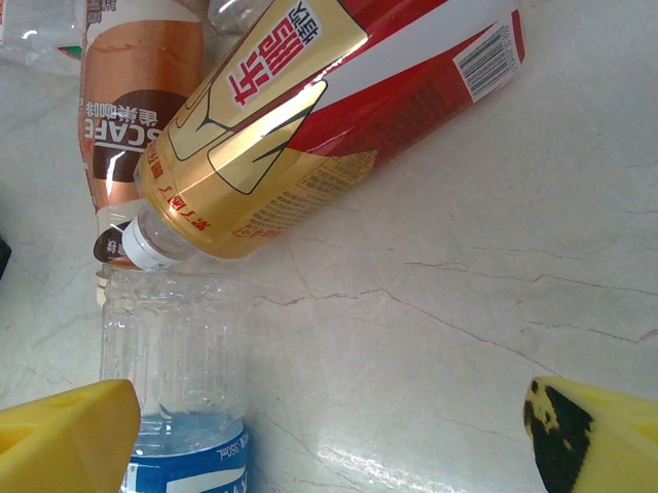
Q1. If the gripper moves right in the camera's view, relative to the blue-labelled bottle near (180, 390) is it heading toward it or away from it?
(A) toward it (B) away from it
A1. B

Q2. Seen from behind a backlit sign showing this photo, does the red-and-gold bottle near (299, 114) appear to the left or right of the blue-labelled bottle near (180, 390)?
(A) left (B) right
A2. A

